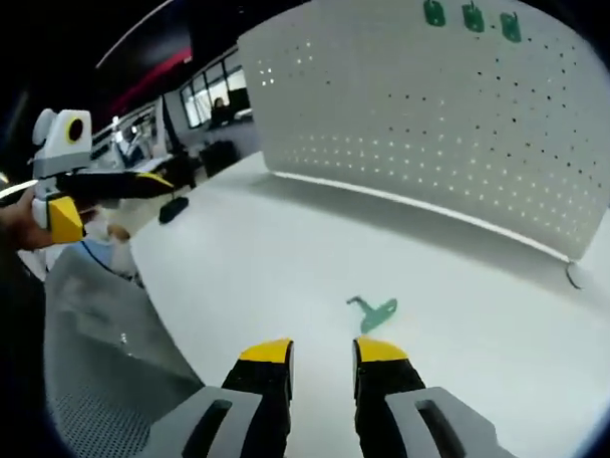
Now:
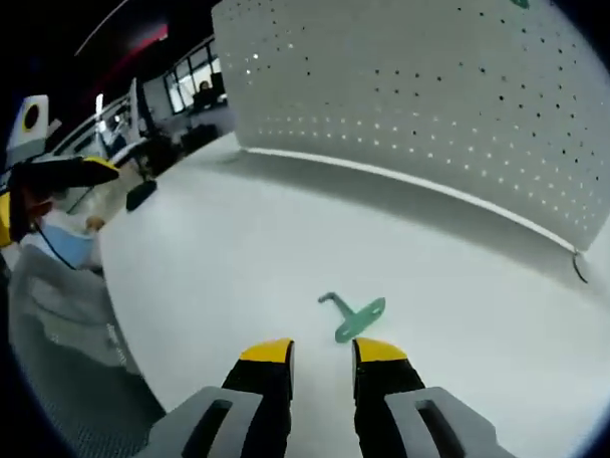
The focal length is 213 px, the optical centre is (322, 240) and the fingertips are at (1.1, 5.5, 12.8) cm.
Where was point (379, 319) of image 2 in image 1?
[391, 316]
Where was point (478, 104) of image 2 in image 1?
[476, 137]
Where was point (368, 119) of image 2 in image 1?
[382, 150]
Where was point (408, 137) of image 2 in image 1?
[417, 167]
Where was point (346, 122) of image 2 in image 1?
[363, 152]
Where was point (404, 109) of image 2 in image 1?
[413, 143]
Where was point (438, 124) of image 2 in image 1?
[442, 156]
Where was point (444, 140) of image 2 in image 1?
[448, 170]
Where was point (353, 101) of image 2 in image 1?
[368, 132]
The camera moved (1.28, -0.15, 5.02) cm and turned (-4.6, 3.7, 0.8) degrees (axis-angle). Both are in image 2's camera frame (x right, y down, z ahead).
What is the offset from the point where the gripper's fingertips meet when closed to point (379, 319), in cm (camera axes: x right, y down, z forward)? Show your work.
In image 1: (391, 316)
Lens distortion: too large to triangulate
Estimated depth ≈ 15.0 cm
Right of the camera ≈ 4.3 cm
Down from the camera ≈ 6.0 cm
From the fingertips = (right, down, depth) − fingertips = (4.3, 6.0, 15.0) − (1.1, 5.5, 12.8) = (3.2, 0.5, 2.2) cm
Would closing now pinch that exact spot? no
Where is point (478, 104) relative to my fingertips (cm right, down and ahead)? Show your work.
In image 1: (476, 137)
Lens distortion: too large to triangulate
Estimated depth ≈ 15.3 cm
Right of the camera ≈ 17.4 cm
Down from the camera ≈ -15.2 cm
From the fingertips = (right, down, depth) − fingertips = (17.4, -15.2, 15.3) − (1.1, 5.5, 12.8) = (16.3, -20.7, 2.5) cm
Would closing now pinch that exact spot? no
